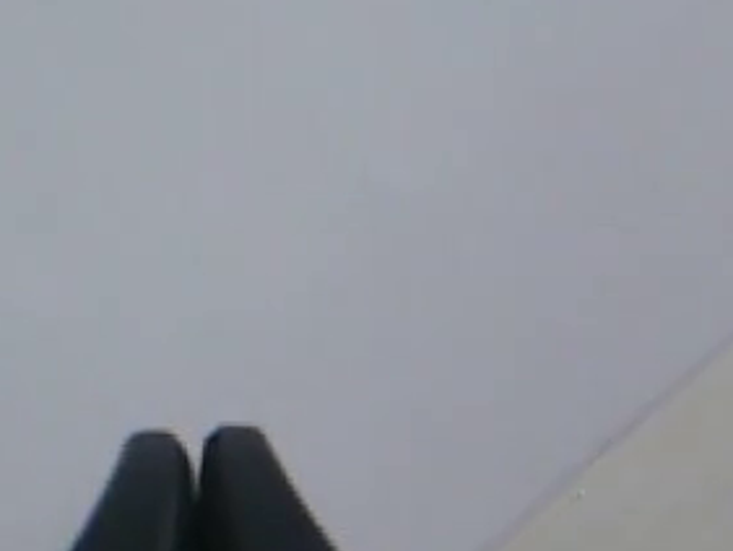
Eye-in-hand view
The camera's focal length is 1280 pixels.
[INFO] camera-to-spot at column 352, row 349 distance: 67.1 cm
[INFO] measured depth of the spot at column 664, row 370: 70.9 cm
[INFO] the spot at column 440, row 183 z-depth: 66.5 cm
